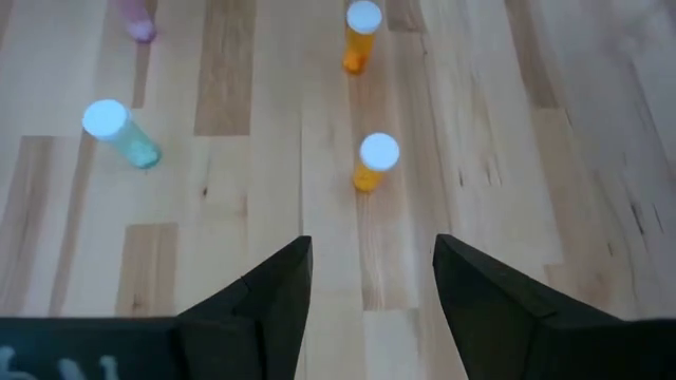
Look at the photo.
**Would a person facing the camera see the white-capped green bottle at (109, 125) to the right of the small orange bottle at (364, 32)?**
yes

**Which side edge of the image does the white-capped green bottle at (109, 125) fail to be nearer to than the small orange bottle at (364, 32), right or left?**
right

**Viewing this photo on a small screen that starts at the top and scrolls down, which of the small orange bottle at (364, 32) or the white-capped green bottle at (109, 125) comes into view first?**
the small orange bottle

